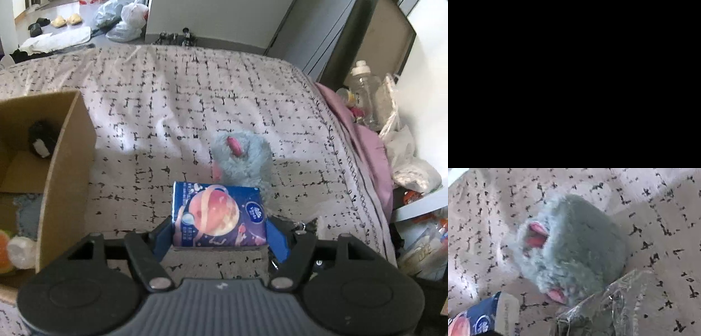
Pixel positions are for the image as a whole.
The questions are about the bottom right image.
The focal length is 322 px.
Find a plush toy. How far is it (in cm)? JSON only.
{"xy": [572, 249], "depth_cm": 22.7}
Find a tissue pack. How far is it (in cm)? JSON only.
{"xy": [479, 322], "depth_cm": 18.4}
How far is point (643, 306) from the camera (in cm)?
23.6
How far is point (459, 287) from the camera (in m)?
0.378
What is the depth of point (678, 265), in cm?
23.5
